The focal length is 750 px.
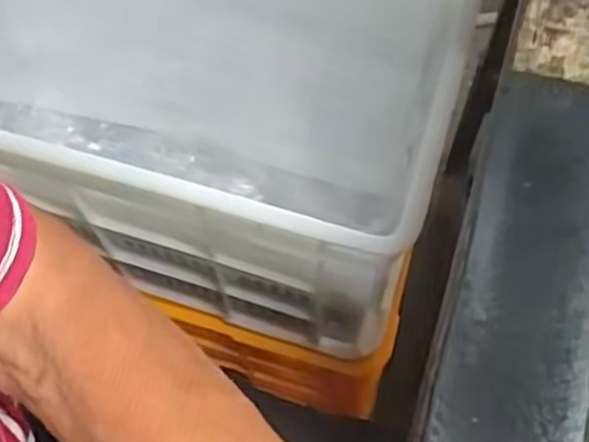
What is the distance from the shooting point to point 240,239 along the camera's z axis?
52.3 centimetres

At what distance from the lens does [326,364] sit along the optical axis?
0.691 meters

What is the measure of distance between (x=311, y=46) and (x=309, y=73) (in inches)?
0.81

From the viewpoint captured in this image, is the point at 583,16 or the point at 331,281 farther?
the point at 331,281

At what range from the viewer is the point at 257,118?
59.3 centimetres

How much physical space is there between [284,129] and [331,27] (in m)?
0.089

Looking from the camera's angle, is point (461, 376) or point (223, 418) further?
point (461, 376)

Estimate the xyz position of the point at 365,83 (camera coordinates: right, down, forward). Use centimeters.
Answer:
(5.5, -10.8, 58.2)

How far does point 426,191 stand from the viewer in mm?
452

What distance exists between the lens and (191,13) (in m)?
0.573

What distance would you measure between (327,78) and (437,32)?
0.091m

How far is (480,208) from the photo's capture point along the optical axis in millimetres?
325

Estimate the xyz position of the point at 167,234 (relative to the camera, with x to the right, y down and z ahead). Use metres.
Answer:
(-0.095, 0.009, 0.552)

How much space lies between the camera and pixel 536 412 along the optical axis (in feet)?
0.947

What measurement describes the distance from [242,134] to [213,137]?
0.025 metres

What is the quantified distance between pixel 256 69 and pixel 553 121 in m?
0.290

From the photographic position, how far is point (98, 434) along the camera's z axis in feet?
0.838

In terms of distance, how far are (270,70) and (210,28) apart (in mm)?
58

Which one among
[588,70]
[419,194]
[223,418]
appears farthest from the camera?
[419,194]

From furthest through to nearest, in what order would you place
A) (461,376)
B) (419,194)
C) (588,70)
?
(419,194), (588,70), (461,376)

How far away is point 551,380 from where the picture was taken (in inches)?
11.51

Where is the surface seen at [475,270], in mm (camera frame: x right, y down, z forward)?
(73, 20, 312)

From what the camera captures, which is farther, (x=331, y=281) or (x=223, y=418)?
(x=331, y=281)
